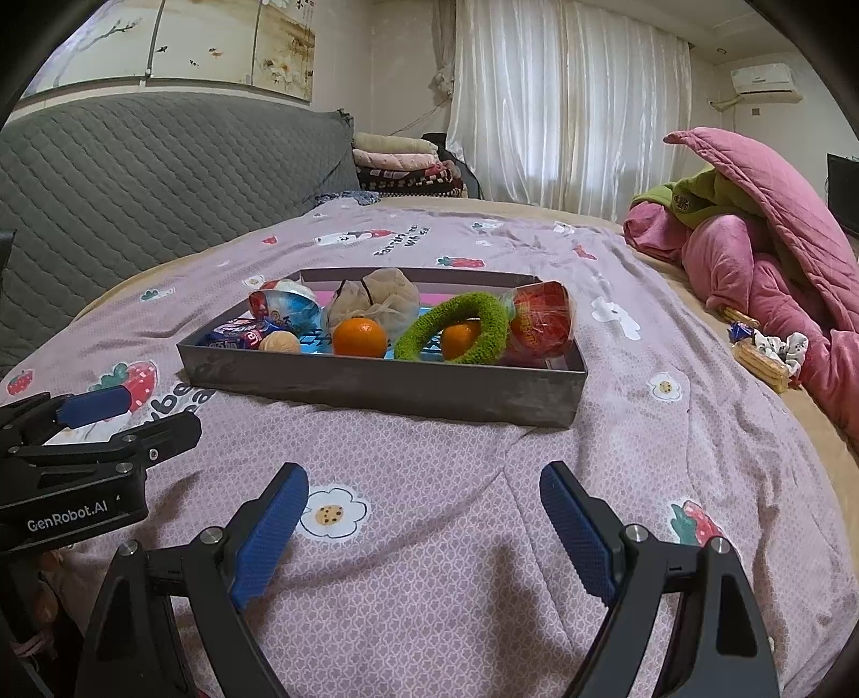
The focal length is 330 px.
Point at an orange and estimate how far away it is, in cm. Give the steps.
Position in the image: (356, 335)
Edge pixels: (332, 335), (386, 338)
Apparent size = √((386 − 332)² + (338 − 335)²) = 54 px
Physical size ≈ 3.7 cm
Distance from the camera = focal length × physical size ÷ apparent size = 330 × 3.7 ÷ 54 = 22.6 cm
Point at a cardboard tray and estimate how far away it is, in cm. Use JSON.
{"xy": [422, 389], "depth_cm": 19.0}
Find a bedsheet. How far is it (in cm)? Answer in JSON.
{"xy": [445, 582], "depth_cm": 11.5}
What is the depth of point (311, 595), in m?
0.105
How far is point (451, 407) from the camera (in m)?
0.194
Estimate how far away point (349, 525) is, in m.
0.138
